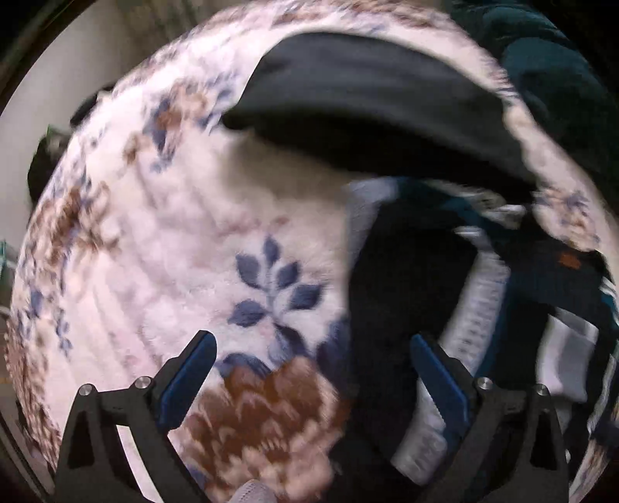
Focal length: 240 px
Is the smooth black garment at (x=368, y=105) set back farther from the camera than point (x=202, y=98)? No
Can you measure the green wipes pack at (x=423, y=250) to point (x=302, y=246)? Not found
